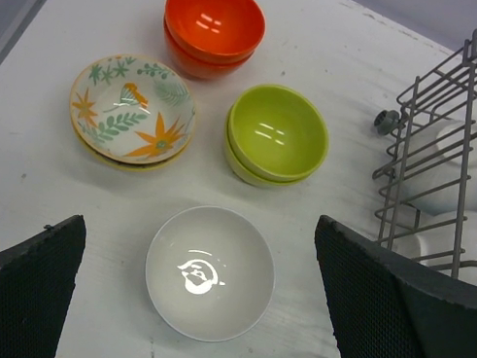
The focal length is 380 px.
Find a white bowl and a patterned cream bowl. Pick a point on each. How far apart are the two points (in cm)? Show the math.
White bowl: pixel (209, 263), depth ≈ 38.9 cm
Patterned cream bowl: pixel (131, 105), depth ≈ 41.1 cm
Gap across the image ≈ 18.6 cm
Depth gap = 41.1 - 38.9 = 2.2 cm
Straight-line distance = sqrt(gap across the image^2 + depth gap^2) = sqrt(18.6^2 + 2.2^2) = 18.7 cm
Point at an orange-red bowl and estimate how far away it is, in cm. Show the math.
Location: (214, 19)
Edges: (166, 21), (263, 21)
Size in the image = 263 - 166 = 97 px
Real size ≈ 11.2 cm
Depth = focal length * real size / size in the image = 380 * 11.2 / 97 = 43.9 cm
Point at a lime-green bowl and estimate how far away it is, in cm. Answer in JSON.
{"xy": [276, 129], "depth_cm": 43.9}
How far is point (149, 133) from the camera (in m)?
0.408
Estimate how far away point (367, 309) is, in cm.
9.7
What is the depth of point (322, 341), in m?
0.397
